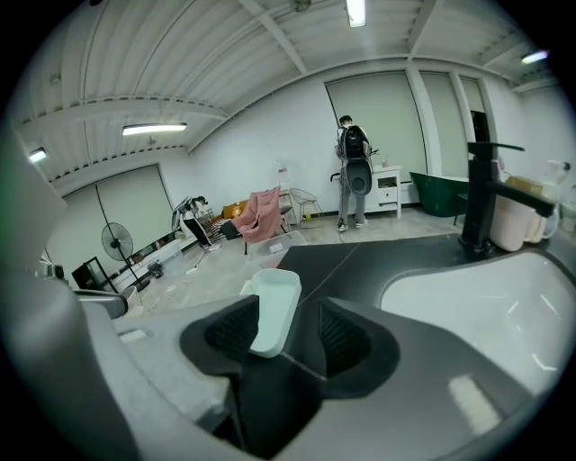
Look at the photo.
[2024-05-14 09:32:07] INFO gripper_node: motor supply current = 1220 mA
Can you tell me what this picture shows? A wide-angle view from behind a dark gripper shows a counter with a white sink, a black faucet and a pale tray, with a person wearing something black on their back in a bright white room beyond.
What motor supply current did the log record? The log recorded a motor supply current of 1220 mA.
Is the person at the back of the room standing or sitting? Standing upright
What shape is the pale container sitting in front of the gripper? It is a rectangle with rounded corners.
quick q: point (320, 119) farther from cam than point (218, 176)? nope
I wonder if point (403, 234) is further away from the camera than point (326, 273). yep
Farther one, point (237, 195) or the tray seen at (274, 304)? point (237, 195)
